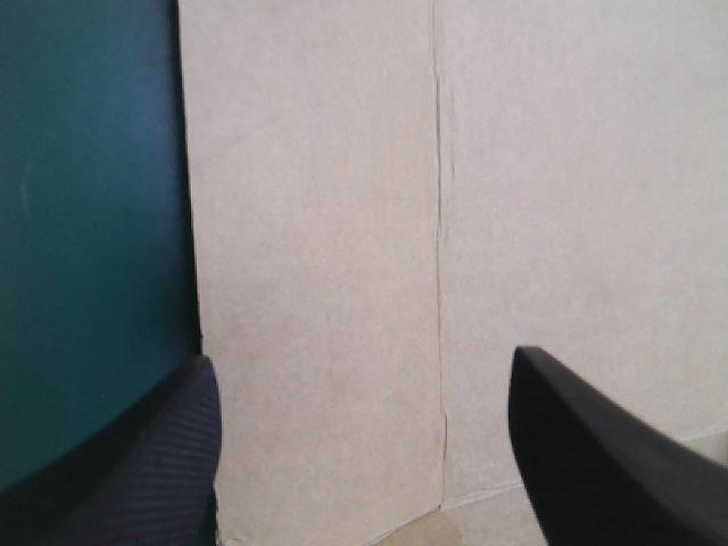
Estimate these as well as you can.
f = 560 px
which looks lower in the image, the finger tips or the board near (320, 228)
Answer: The finger tips.
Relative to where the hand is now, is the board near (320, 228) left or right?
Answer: Left.
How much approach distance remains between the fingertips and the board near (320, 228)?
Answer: Around 10.8 centimetres.
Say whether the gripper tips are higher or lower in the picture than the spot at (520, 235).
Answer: Lower.
